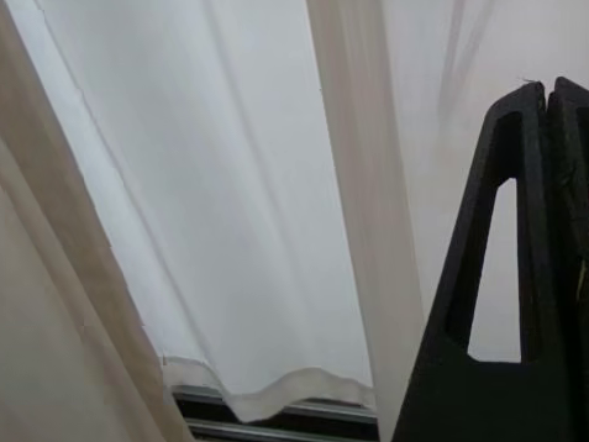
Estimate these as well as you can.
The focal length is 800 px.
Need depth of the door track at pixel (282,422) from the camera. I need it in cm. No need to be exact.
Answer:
Somewhere near 124 cm.
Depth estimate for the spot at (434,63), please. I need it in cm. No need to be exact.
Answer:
About 64 cm.
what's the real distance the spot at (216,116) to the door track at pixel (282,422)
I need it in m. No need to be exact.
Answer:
Around 0.64 m, point to point.
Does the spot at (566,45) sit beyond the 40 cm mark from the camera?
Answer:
Yes
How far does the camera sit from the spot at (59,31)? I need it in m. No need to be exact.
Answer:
Looks like 0.71 m.
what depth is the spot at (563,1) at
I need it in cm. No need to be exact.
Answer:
Maybe 51 cm.
